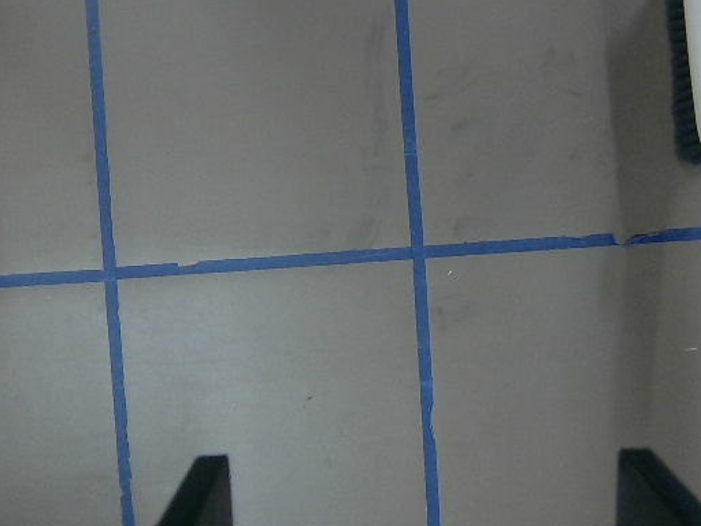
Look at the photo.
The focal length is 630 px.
Find the distance between the surface at 670,245 and the surface at 642,171.
62 mm
Find the distance between the surface at 212,286 and the surface at 648,110.
370 mm
Find the distance between the surface at 363,336 and the surface at 252,76.
224 mm
What's the depth of the surface at 670,245 in this frame?
484 mm
Please report the distance between the lens and the surface at 181,440.
522 mm
